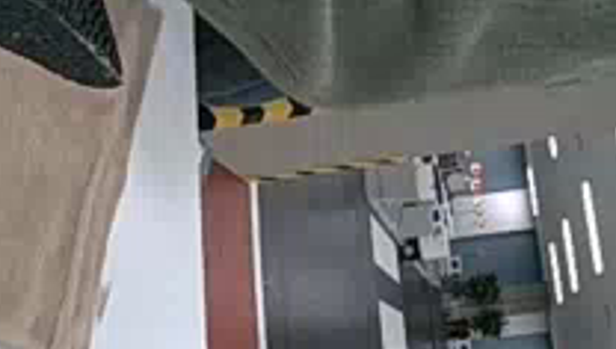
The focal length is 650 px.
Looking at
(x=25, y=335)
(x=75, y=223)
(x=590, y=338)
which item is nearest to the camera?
(x=25, y=335)

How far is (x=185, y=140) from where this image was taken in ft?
2.061

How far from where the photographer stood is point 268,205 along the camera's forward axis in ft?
11.807

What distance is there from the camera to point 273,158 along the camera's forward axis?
2.895 meters

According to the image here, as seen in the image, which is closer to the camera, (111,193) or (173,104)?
(111,193)

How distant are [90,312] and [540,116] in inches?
96.24

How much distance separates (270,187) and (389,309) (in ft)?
13.007

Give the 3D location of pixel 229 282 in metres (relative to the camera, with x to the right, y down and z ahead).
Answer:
(-0.343, 0.483, 2.872)

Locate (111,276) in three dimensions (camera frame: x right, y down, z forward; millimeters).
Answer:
(-140, 74, 471)

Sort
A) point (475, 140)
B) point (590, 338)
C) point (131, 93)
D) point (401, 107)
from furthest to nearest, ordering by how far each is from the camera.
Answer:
1. point (590, 338)
2. point (475, 140)
3. point (401, 107)
4. point (131, 93)

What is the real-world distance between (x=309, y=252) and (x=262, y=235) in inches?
36.71

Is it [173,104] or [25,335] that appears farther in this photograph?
[173,104]

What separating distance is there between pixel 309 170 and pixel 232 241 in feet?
1.616

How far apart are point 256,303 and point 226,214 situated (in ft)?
1.642

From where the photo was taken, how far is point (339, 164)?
3.014m

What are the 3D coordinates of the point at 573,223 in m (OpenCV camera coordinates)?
(3.629, 0.658, 8.461)

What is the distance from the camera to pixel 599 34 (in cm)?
51.0

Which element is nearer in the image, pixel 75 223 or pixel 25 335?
pixel 25 335

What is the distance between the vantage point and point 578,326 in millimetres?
8208

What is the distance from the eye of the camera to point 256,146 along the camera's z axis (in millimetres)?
2758

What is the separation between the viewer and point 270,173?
3091 millimetres

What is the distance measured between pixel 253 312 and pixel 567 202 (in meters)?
6.645

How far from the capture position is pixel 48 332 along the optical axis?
39.7cm
